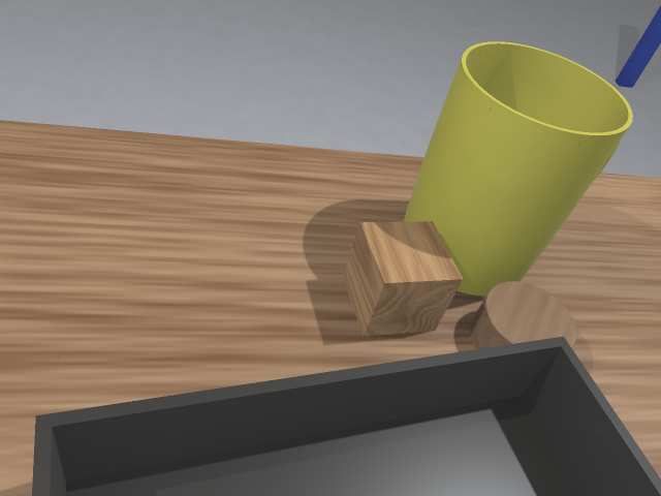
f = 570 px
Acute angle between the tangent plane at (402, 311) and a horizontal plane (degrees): 90
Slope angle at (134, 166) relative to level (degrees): 0
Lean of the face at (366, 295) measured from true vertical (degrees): 0
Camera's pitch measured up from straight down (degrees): 47
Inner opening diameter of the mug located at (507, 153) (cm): 8
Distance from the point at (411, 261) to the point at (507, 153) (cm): 7
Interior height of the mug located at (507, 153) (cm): 11
